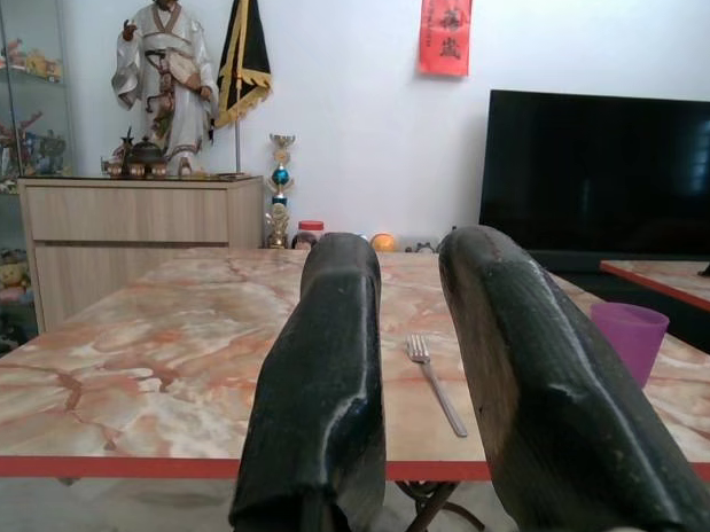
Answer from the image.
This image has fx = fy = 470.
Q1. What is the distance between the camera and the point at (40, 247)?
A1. Looks like 130.5 centimetres.

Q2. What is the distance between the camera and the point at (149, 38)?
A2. Looks like 155.7 centimetres.

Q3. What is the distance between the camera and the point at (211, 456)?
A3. Looks like 35.7 centimetres.

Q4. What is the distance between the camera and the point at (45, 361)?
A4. Looks like 50.2 centimetres.

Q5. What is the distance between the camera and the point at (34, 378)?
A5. Looks like 46.4 centimetres.

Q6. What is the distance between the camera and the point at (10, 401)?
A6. Looks like 42.0 centimetres.

